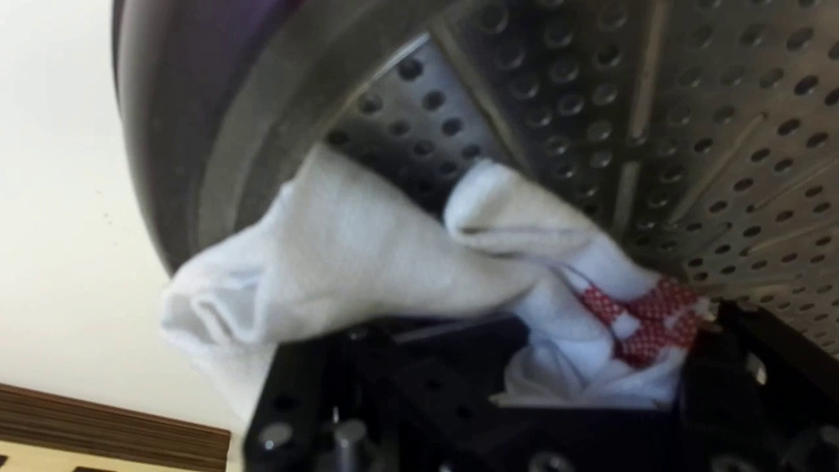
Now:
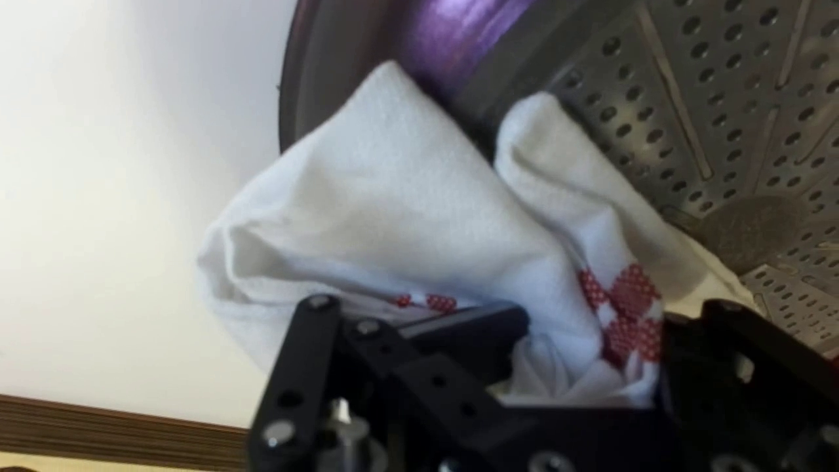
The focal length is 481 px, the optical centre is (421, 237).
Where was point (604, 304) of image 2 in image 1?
moved
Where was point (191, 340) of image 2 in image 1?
[68, 323]
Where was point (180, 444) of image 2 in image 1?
[66, 424]
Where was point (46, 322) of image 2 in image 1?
out of view
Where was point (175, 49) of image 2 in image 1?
out of view
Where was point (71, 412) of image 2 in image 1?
out of view
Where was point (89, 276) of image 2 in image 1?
out of view
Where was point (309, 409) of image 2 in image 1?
on the gripper
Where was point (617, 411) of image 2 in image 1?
on the gripper
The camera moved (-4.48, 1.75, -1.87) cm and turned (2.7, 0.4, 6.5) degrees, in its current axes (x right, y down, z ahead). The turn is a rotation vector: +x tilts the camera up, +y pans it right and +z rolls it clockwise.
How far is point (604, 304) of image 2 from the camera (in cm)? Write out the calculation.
In image 1: it moved, so can't triangulate
Estimated depth ≈ 13.1 cm
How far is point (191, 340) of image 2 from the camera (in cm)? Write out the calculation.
In image 1: (68, 323)
Lens distortion: small
Without the rotation = (68, 323) rotated by (-2.7, -0.4, -6.5) degrees = (72, 388)
Disparity in x = 72 - 191 = -119 px
Pixels from centre = 72 - 421 = -349 px
Depth = (focal length · move right - pixels from centre · move ahead) / disparity = (481 · (-4.48) - (-349) · (-1.87)) / (-119) = (-2154.88 - 652.63) / (-119) = -2807.51 / (-119) = 23.6 cm
